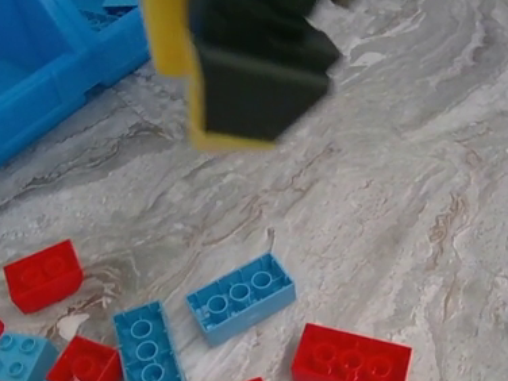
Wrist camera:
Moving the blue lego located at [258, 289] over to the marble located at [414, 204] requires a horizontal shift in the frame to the right.
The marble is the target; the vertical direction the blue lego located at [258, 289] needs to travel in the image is up.
